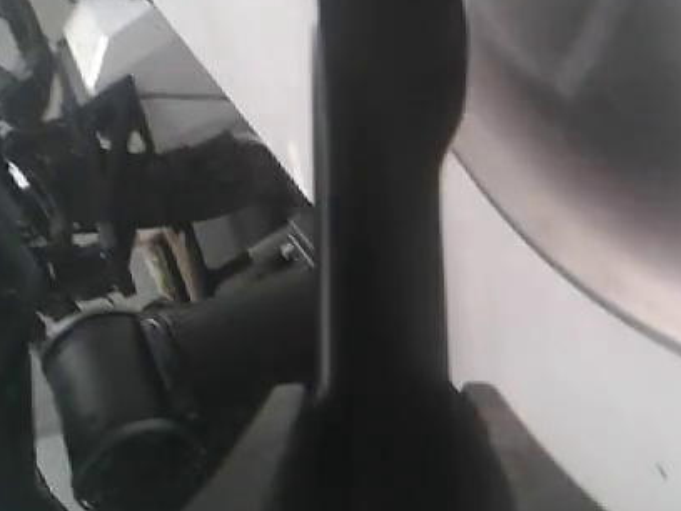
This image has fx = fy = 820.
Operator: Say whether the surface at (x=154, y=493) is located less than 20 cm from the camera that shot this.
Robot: No
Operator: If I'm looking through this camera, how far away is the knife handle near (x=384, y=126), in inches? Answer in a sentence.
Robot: The z-distance from the camera to the knife handle near (x=384, y=126) is 4.3 in.
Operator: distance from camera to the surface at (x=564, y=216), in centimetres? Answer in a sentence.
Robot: Seen from the camera, the surface at (x=564, y=216) lies at a depth of 20.0 cm.
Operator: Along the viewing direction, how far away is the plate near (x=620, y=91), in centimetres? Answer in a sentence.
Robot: The camera is separated from the plate near (x=620, y=91) by 17.4 cm.
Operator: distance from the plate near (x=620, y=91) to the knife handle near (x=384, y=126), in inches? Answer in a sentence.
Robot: A string stretched from the plate near (x=620, y=91) to the knife handle near (x=384, y=126) would measure 3.4 in.
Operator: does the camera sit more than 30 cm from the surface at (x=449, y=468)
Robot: No
